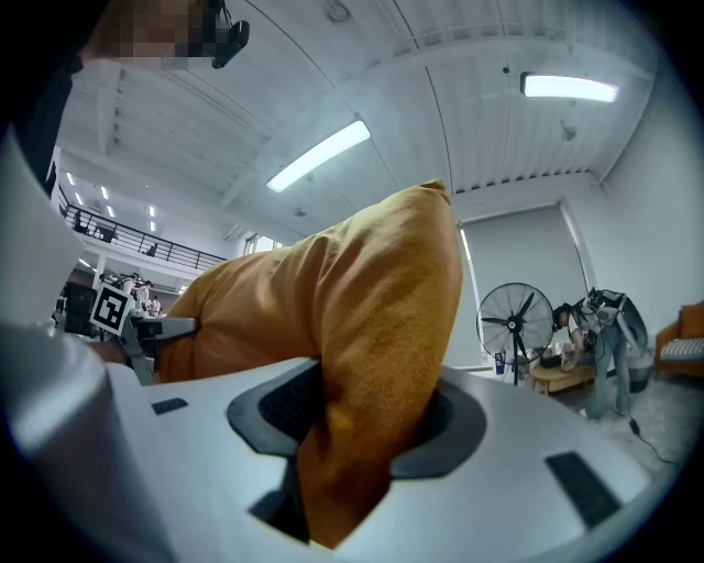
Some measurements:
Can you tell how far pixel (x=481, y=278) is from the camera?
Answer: 2033 millimetres
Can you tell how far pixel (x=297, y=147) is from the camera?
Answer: 1444 millimetres
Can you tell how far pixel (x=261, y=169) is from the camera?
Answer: 1550 millimetres
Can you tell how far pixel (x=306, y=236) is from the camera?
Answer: 3429 millimetres
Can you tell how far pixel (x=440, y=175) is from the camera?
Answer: 1836 millimetres
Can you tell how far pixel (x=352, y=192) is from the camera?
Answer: 2217 millimetres
